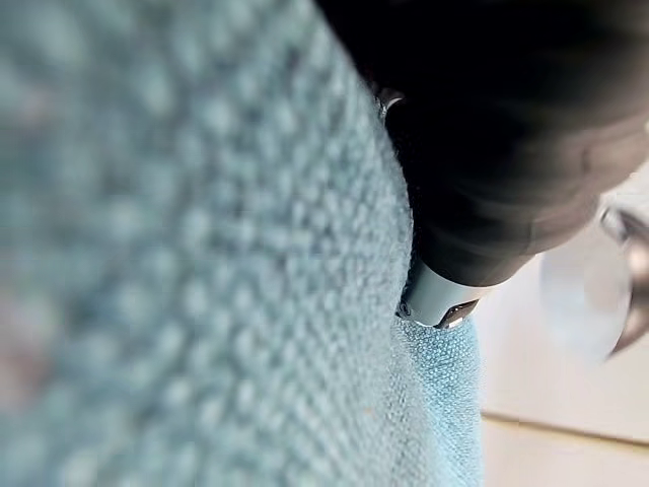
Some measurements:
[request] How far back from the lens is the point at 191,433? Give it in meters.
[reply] 0.04 meters
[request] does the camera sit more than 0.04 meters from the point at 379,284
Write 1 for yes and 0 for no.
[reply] 1
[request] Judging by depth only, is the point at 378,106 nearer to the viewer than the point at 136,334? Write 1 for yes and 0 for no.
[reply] 0
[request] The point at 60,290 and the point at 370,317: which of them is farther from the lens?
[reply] the point at 370,317
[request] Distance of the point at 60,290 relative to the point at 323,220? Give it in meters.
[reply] 0.04 meters
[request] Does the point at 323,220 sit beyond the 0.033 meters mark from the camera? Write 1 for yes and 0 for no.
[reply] 1
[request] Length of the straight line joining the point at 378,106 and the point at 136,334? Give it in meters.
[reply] 0.06 meters
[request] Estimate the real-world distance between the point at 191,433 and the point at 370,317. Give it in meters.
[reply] 0.04 meters
